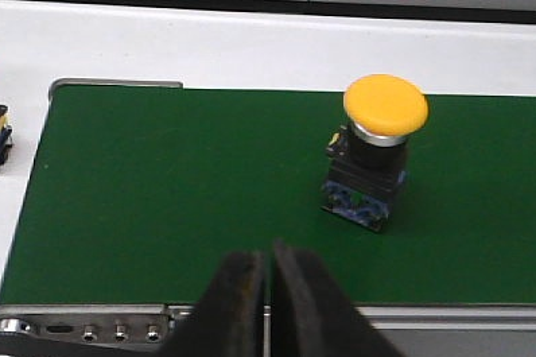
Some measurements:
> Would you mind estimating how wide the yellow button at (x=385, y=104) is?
38mm
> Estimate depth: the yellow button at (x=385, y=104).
299mm
